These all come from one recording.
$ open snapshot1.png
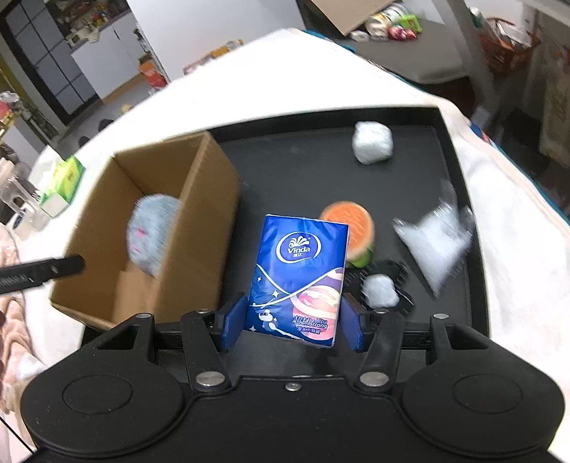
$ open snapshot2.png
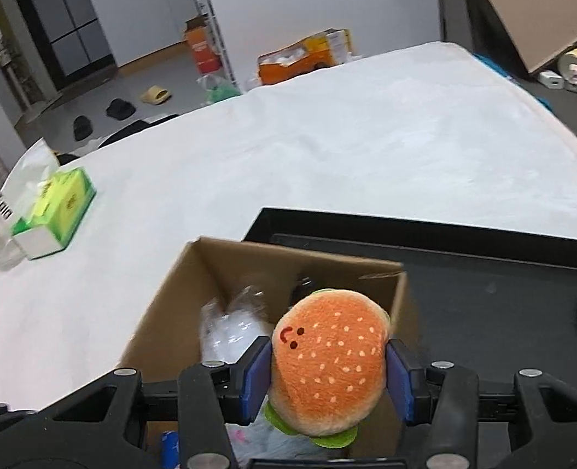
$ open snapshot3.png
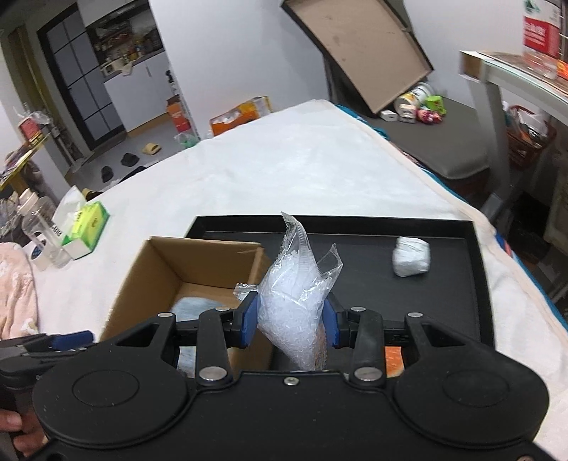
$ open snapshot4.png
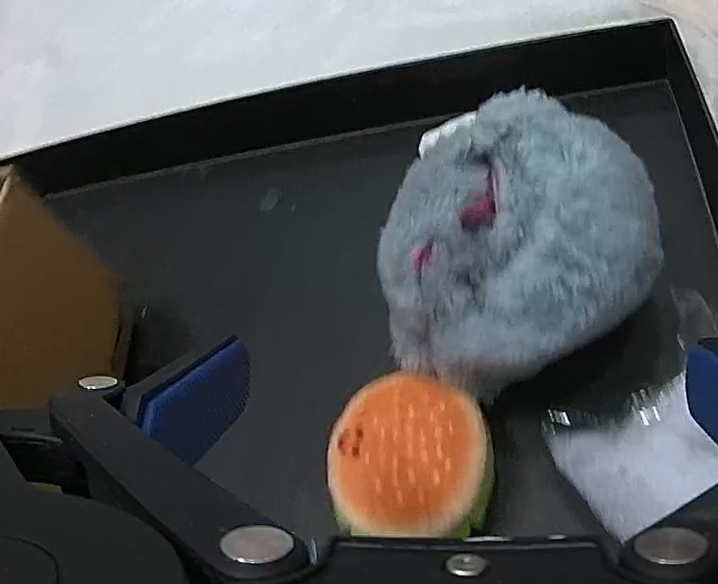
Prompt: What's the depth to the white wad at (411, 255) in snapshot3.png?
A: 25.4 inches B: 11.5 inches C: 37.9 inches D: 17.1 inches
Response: B

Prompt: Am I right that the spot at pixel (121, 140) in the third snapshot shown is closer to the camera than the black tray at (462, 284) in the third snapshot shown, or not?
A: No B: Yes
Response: A

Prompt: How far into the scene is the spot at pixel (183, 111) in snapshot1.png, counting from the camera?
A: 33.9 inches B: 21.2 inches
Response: B

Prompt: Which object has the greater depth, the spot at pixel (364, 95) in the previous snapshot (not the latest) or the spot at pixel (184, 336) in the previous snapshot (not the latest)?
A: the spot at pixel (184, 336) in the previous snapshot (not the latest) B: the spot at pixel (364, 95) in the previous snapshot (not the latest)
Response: B

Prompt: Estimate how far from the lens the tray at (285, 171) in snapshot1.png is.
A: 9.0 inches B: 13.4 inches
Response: B

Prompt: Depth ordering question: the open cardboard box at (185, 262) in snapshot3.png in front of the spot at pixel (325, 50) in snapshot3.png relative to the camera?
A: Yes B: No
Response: A

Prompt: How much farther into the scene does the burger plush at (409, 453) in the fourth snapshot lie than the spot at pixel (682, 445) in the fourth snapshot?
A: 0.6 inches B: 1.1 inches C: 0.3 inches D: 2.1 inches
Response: B

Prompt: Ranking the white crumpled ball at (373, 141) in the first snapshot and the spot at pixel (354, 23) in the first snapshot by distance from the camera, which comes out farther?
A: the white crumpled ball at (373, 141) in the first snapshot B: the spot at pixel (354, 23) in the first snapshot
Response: B

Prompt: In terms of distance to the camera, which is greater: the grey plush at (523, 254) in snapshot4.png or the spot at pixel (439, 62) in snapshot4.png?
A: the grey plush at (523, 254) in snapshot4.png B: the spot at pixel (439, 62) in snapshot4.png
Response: B

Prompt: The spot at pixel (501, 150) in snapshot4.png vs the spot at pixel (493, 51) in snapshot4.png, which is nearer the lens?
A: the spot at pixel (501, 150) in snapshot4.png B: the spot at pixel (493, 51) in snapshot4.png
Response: A

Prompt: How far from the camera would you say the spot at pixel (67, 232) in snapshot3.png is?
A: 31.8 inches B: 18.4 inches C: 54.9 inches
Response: B

